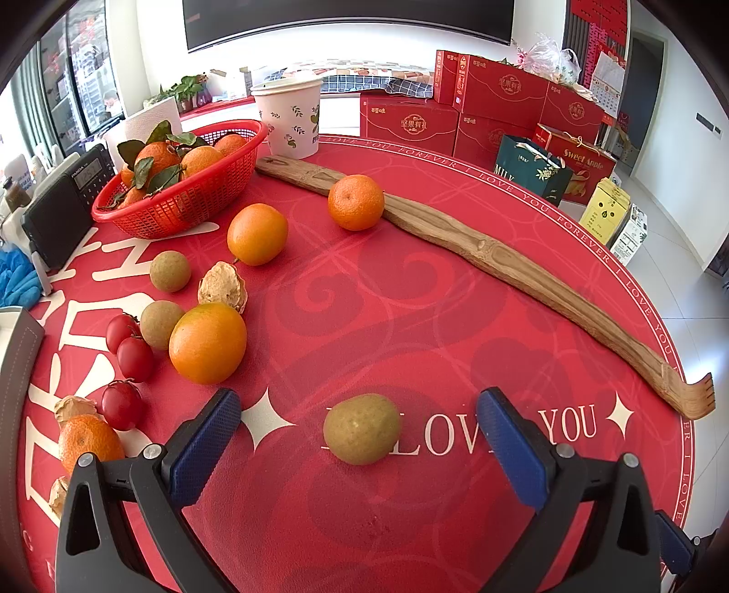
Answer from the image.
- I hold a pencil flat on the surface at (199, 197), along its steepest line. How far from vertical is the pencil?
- 22 deg
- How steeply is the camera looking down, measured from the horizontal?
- 51 deg
